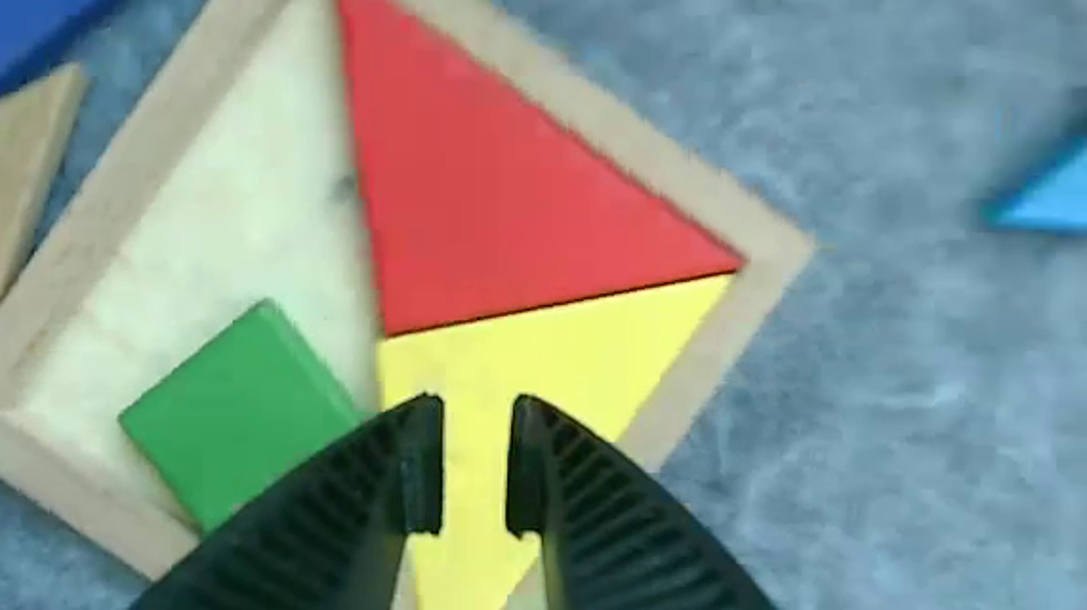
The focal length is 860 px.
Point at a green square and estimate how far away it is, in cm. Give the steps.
Position in the image: (254, 403)
Endpoints: (162, 476), (316, 357)
Size in pixels = √((316 - 162)² + (476 - 357)²) = 195 px
Actual size ≈ 3.5 cm
Depth = focal length · actual size / size in pixels = 860 · 3.5 / 195 = 15.4 cm
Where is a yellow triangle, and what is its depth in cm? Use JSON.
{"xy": [594, 355], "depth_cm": 16.0}
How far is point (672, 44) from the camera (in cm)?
16.8
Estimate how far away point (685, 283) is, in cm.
16.0
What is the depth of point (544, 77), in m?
0.159
